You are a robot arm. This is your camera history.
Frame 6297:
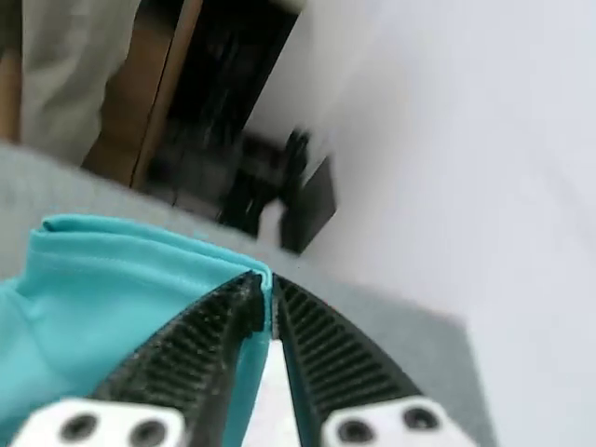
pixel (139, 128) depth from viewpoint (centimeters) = 96.9
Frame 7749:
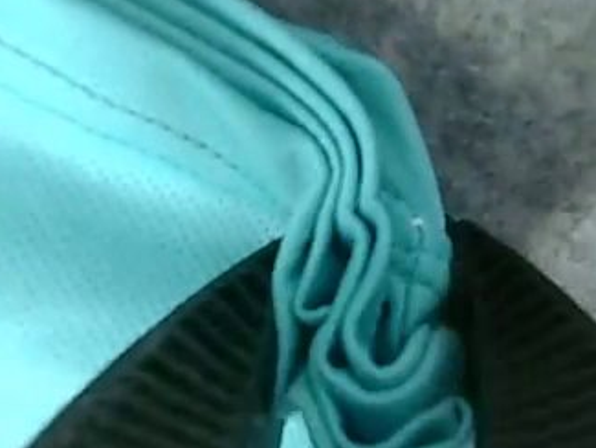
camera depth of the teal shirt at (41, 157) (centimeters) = 11.9
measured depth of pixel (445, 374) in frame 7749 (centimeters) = 11.0
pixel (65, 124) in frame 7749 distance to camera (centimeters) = 11.5
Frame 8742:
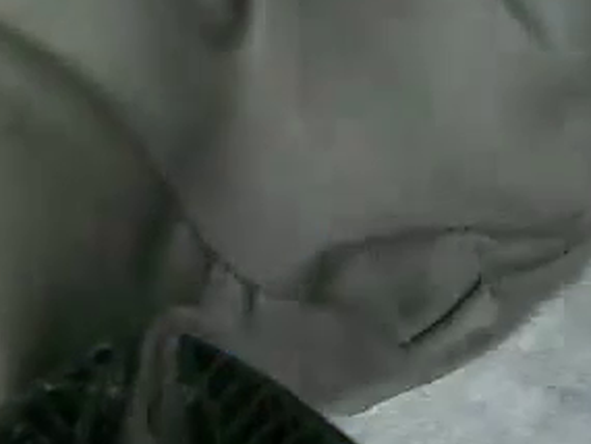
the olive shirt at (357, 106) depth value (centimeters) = 20.2
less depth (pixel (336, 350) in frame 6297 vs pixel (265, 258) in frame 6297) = pixel (336, 350) in frame 6297
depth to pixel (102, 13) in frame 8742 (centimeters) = 18.9
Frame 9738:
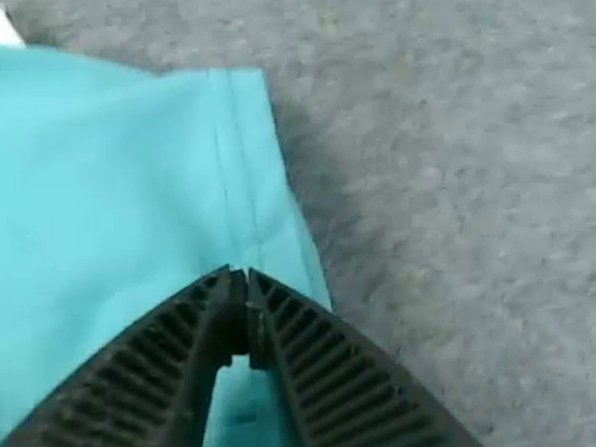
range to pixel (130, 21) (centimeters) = 22.5
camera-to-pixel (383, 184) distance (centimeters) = 21.8
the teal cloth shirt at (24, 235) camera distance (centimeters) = 15.6
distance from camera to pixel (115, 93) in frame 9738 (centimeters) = 17.3
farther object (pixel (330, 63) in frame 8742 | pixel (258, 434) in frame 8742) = pixel (330, 63) in frame 8742
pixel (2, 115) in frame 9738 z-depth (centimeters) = 16.8
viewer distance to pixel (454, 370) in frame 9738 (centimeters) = 19.8
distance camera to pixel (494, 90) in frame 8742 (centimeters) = 20.2
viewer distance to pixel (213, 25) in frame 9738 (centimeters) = 23.0
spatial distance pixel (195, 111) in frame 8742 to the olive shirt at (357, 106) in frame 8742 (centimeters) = 3.4
